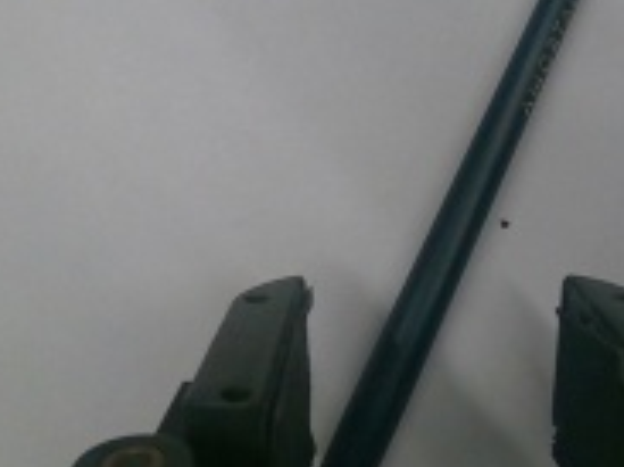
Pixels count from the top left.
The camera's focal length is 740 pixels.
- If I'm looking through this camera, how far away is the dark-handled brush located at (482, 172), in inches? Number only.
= 4.4
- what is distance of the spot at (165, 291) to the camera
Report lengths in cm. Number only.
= 11.8
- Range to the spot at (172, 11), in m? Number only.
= 0.125
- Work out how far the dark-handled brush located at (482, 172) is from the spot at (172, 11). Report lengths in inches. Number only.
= 2.2
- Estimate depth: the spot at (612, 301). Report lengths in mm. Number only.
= 83
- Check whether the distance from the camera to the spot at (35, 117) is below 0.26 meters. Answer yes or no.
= Yes
